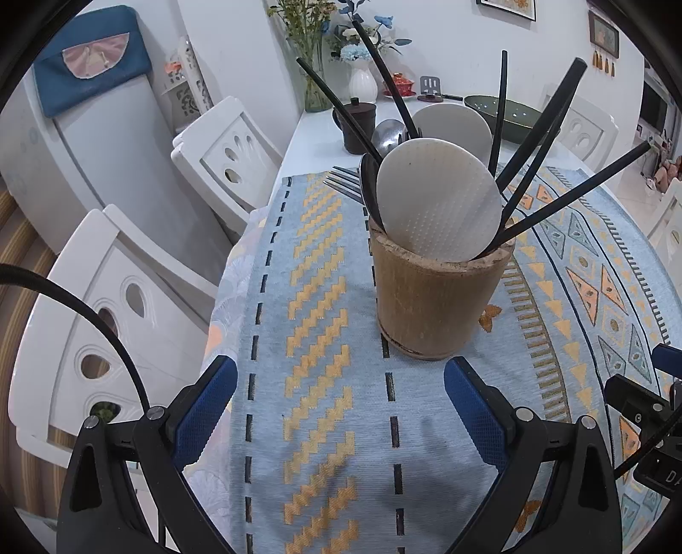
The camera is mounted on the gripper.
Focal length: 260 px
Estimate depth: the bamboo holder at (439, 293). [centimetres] 14.0 cm.
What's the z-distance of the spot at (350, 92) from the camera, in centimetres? 69.0 cm.
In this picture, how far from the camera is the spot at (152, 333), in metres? 0.313 m.
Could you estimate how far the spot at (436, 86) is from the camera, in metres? 0.654 m.
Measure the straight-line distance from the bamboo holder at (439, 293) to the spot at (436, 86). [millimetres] 889 mm.
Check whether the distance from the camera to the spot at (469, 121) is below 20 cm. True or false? True.
